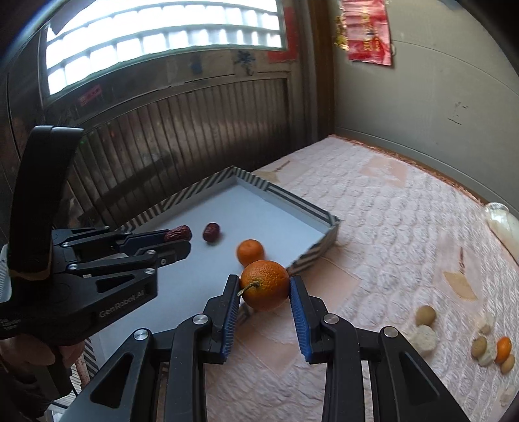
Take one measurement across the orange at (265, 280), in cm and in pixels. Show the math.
Actual size: about 3.1 cm
Endpoints: (261, 310), (268, 260)
Apparent size = sqrt((268 - 261)^2 + (310 - 260)^2) = 50 px
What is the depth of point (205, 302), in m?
0.20
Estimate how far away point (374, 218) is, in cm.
26.6
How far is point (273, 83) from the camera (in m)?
0.46
